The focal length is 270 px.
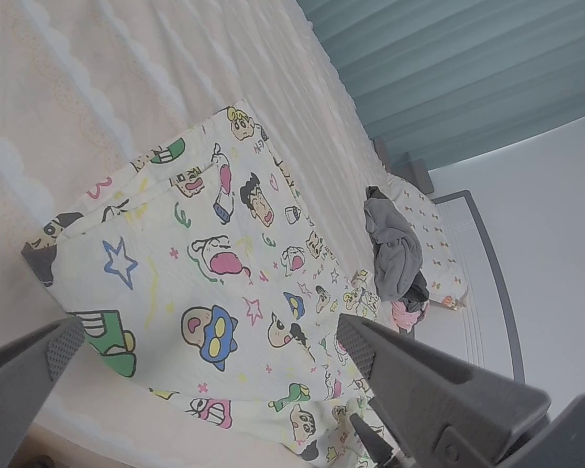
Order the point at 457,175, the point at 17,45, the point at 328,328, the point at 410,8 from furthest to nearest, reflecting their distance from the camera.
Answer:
the point at 457,175
the point at 410,8
the point at 328,328
the point at 17,45

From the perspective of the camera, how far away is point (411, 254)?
2.599 feet

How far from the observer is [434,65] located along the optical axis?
133.6cm

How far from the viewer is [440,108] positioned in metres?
1.562

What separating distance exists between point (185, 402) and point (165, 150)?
0.600 feet

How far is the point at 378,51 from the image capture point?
131.7 centimetres

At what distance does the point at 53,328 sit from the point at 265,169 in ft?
0.920

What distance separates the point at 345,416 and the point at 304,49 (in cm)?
83.5

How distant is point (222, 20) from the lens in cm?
32.1

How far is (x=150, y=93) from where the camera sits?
0.181 m

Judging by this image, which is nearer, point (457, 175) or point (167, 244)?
point (167, 244)

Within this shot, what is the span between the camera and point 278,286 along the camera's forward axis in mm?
298

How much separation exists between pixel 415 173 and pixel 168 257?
6.070ft

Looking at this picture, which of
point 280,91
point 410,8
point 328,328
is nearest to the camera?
point 328,328

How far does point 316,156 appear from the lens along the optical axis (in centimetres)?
51.6

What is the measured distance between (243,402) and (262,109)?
0.349 m

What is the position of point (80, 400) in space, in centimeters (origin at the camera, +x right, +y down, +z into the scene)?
(-10.5, 9.8, 10.9)

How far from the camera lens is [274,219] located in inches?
12.67

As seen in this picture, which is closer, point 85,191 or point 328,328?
point 85,191

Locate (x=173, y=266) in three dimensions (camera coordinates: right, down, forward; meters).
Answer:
(-0.074, 0.023, 0.161)

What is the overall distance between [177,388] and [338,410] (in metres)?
0.293

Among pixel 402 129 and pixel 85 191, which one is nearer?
pixel 85 191

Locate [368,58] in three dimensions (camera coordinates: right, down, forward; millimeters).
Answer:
(479, -941, 1356)
